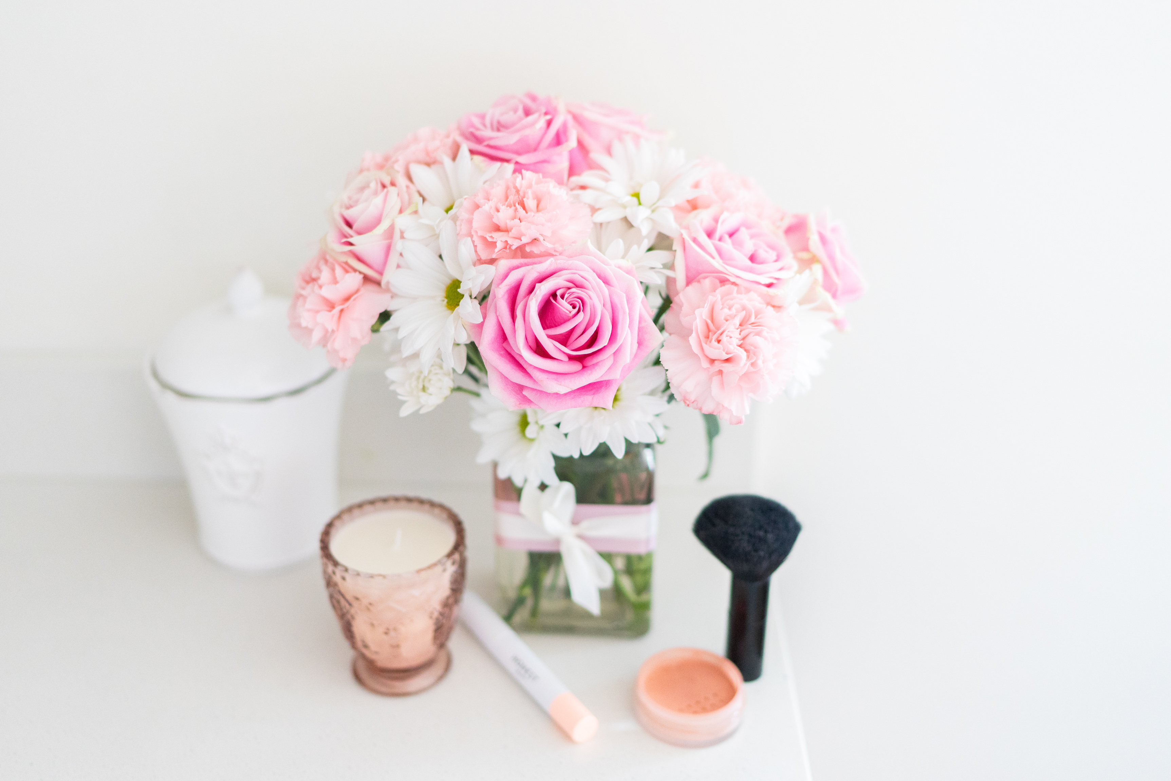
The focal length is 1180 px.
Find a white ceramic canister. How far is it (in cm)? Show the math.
Position in the image: (252, 426)
Opposite edges: (233, 279), (280, 564)
Apparent size = √((280 - 233)² + (564 - 279)²) = 289 px
Actual size ≈ 17.1 cm
Distance = focal length × actual size / apparent size = 1180 × 17.1 / 289 = 69.8 cm
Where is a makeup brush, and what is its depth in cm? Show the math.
Position in the image: (749, 567)
Opposite edges: (747, 494), (749, 679)
Apparent size = √((749 - 747)² + (679 - 494)²) = 185 px
Actual size ≈ 9.7 cm
Distance = focal length × actual size / apparent size = 1180 × 9.7 / 185 = 61.9 cm
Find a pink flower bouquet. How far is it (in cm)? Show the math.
Position in the image: (570, 281)
Opposite edges: (313, 258), (851, 300)
Apparent size = √((851 - 313)² + (300 - 258)²) = 540 px
Actual size ≈ 25.9 cm
Distance = focal length × actual size / apparent size = 1180 × 25.9 / 540 = 56.6 cm
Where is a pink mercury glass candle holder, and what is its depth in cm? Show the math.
Position in the image: (396, 604)
Opposite edges: (389, 496), (403, 693)
Apparent size = √((403 - 389)² + (693 - 496)²) = 197 px
Actual size ≈ 10.5 cm
Distance = focal length × actual size / apparent size = 1180 × 10.5 / 197 = 62.9 cm
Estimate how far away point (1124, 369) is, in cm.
78.6
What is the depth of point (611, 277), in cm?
53.2
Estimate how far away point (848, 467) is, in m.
0.81
